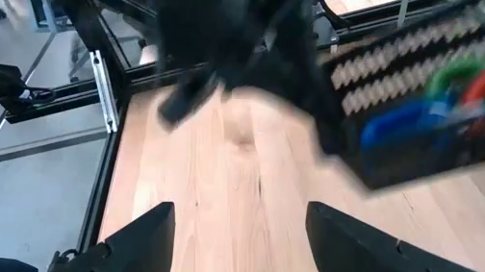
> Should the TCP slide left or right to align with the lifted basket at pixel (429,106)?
Right
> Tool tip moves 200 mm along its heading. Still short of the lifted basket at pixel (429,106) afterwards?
No
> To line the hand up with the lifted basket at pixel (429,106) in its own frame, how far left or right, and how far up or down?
Right: 125 mm, up: 20 mm
